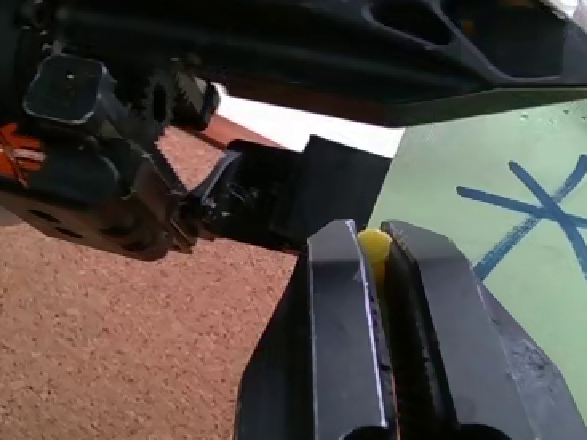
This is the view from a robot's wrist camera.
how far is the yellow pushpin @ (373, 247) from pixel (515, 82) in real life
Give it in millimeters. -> 32 millimeters
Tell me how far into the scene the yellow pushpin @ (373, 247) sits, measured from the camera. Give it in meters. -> 0.089 meters
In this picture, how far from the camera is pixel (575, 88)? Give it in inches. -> 3.7 inches
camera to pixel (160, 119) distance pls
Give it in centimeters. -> 11.6 centimeters
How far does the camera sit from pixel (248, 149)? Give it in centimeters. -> 13.8 centimeters
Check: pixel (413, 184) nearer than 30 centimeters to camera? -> Yep
